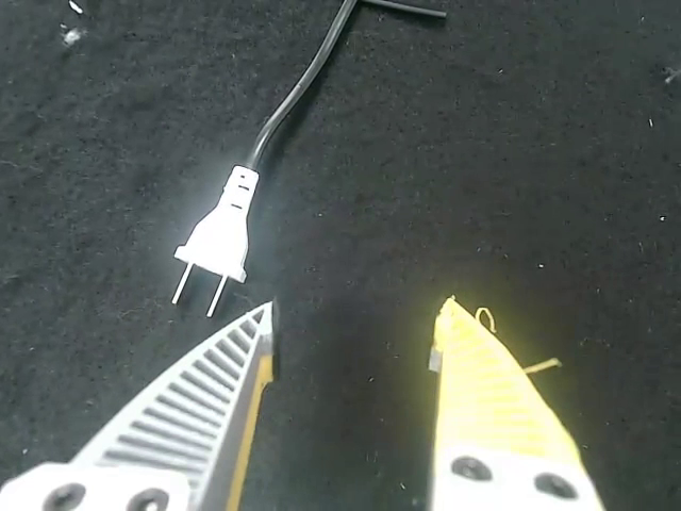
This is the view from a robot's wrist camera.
Tell me the distance from the viewpoint to point 65,220.
Answer: 0.171 metres
Tell me which of point 96,102 and point 647,35 sits nearer to the lens.
Answer: point 96,102
Estimate depth: point 244,234.
Answer: 0.167 metres
How far from the camera would you say point 674,418 is?
Answer: 0.181 metres
Point 644,362: less than 0.28 metres from camera?
Answer: yep
From where this photo was taken, how far away is point 262,118?
Answer: 0.190 metres
For the log: distance between point 262,118 and point 644,362?
Answer: 0.174 metres
